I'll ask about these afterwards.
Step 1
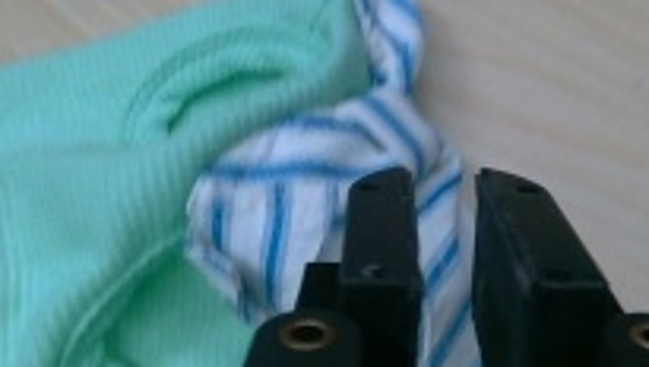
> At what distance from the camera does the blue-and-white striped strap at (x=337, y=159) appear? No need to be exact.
It's 180 mm away.
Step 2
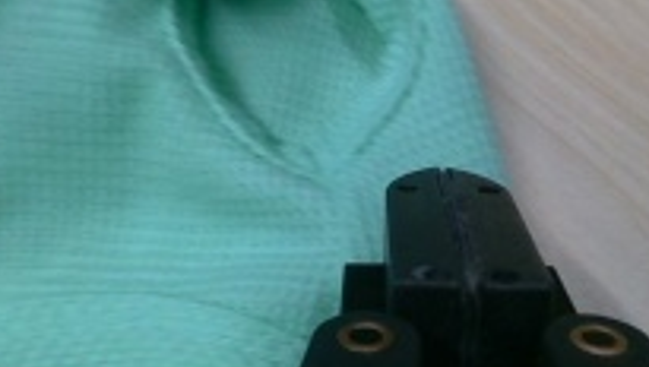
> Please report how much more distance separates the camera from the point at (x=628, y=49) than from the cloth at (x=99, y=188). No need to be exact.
The point at (x=628, y=49) sits 26 mm further back.
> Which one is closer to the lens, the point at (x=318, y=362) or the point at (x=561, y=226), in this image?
Going with the point at (x=318, y=362).
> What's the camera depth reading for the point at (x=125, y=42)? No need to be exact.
Close to 131 mm.
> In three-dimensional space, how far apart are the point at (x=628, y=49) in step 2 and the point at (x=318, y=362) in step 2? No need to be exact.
Looks like 115 mm.
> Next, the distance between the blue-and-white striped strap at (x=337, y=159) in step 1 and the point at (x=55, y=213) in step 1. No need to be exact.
Close to 77 mm.
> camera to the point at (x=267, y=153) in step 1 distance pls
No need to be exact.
182 mm, roughly.
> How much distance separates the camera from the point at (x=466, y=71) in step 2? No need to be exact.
Roughly 124 mm.
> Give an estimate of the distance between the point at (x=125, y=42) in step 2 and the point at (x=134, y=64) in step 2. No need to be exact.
Looks like 6 mm.
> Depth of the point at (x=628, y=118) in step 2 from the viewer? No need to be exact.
Maybe 139 mm.
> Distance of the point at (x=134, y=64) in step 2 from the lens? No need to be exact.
Maybe 128 mm.
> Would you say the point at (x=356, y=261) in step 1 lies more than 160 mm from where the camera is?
No.
